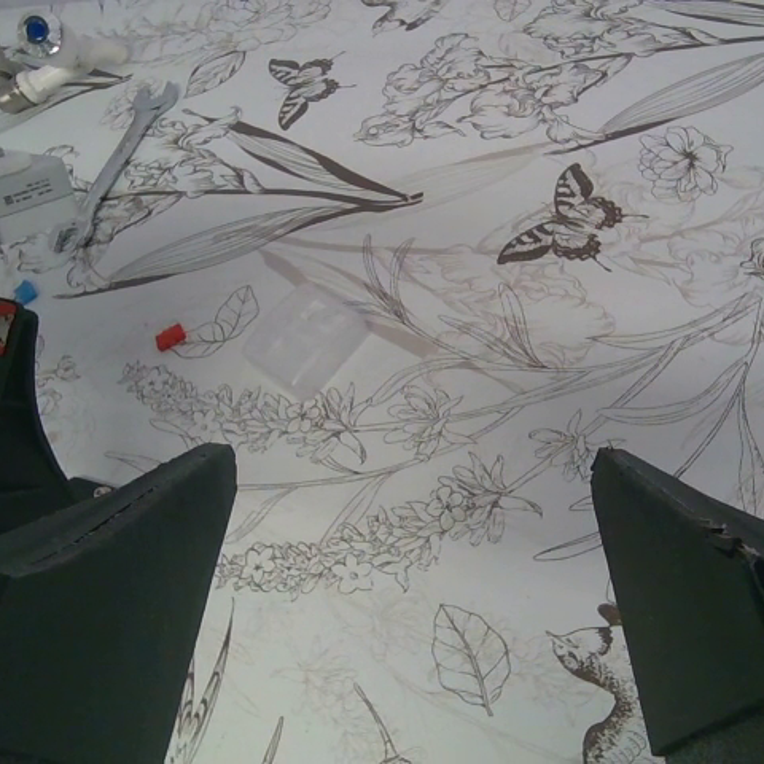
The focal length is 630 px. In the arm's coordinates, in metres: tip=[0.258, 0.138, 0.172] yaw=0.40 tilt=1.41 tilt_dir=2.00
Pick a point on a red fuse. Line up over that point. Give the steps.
Red fuse: pixel (174, 335)
Spot straight below the gripper: (487, 602)
Offset right in the picture ~ -0.192 m
Offset up in the picture ~ 0.175 m
Picture right, in the arm's axes = (cos(yaw), sin(yaw)) = (cos(0.40), sin(0.40)) = (0.921, 0.389)
Picture up, in the arm's axes = (-sin(yaw), cos(yaw)) = (-0.389, 0.921)
Move = offset right * picture right + offset up * picture up = -0.192 * (0.921, 0.389) + 0.175 * (-0.389, 0.921) = (-0.245, 0.086) m
Target = tip + move = (0.258, 0.138) + (-0.245, 0.086) = (0.013, 0.224) m
Distance to move = sqrt((-0.245)**2 + 0.086**2) = 0.260 m
Lined up to begin with (within 0.02 m)? 0.260 >= 0.02, so no
